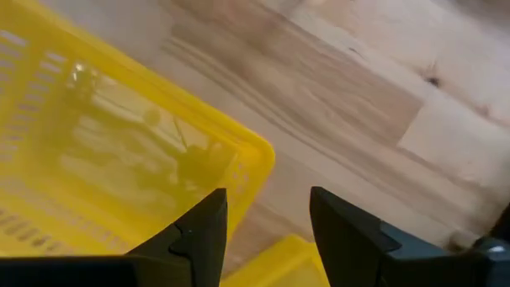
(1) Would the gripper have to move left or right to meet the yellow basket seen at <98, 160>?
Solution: left
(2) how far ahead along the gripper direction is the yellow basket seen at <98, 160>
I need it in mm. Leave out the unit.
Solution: 76
